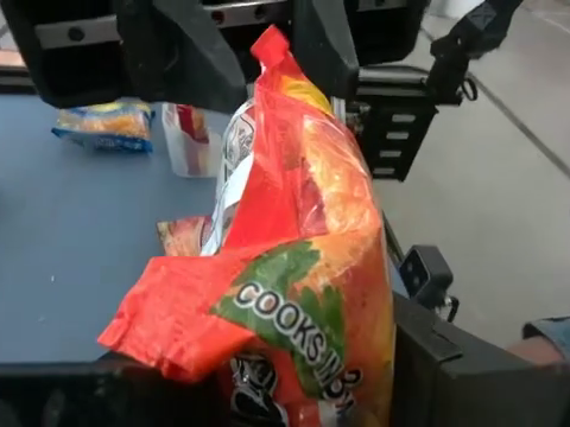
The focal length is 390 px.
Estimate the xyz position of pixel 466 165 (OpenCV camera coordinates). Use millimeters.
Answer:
(920, -246, 2046)

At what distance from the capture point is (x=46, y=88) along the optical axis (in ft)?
0.504

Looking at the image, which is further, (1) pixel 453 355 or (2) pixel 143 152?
(2) pixel 143 152

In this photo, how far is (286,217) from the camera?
7.7 cm

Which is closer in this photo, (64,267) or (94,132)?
(64,267)

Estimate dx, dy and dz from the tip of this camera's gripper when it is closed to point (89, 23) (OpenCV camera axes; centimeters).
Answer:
(-7.9, -9.7, 3.8)

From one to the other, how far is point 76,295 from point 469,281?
4.678 feet

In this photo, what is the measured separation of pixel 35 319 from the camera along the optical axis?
0.333 meters

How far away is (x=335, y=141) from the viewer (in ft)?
0.278

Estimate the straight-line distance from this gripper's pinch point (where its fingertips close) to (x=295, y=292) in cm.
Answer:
5.1

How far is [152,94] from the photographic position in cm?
15.6

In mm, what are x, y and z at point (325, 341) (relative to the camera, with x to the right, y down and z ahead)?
(6, 20, 61)

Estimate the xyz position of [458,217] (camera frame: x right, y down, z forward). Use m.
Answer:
(0.751, 0.018, 1.736)

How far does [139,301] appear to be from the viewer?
62mm

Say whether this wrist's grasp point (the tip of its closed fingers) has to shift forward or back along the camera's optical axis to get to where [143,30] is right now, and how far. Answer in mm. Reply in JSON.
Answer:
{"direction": "forward", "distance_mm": 31}

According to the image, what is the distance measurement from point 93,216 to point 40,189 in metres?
0.089

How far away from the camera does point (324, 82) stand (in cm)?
12.9

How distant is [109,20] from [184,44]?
2.14 inches

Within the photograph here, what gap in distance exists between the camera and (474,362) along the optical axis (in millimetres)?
60

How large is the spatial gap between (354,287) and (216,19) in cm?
15.1

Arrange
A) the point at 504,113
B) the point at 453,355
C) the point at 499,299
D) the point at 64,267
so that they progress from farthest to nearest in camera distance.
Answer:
1. the point at 504,113
2. the point at 499,299
3. the point at 64,267
4. the point at 453,355

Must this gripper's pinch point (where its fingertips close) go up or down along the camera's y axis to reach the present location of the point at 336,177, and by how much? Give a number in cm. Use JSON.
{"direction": "up", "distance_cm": 2.7}

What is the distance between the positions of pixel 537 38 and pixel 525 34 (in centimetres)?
10.7

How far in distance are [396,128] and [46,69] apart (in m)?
0.695

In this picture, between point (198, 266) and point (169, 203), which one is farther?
point (169, 203)

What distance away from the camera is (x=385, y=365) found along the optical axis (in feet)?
0.221

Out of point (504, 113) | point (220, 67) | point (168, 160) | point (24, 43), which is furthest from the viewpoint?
point (504, 113)
